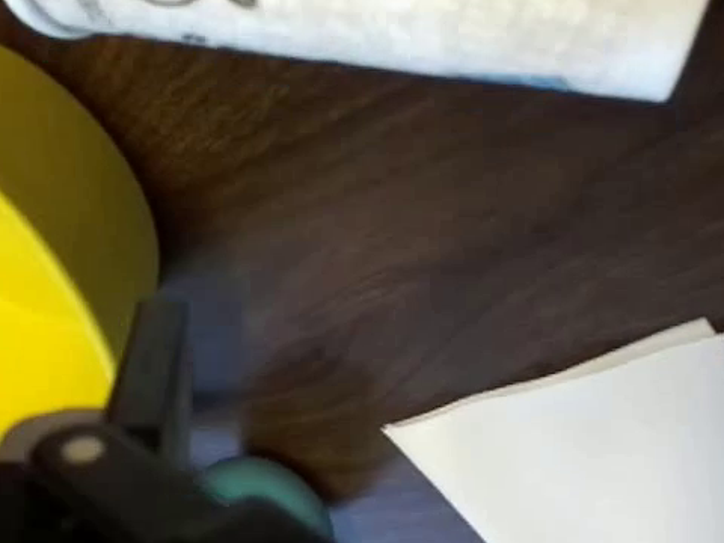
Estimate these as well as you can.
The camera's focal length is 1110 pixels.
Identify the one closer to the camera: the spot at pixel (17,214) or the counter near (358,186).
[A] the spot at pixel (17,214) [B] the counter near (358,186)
A
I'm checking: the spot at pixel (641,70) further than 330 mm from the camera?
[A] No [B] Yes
A
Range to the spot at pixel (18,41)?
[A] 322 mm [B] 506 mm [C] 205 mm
A
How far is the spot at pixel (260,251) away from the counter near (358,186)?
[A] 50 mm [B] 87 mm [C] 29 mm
A
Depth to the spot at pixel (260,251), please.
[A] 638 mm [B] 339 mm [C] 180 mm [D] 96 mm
B
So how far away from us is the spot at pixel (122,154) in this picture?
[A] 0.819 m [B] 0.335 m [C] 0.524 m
B
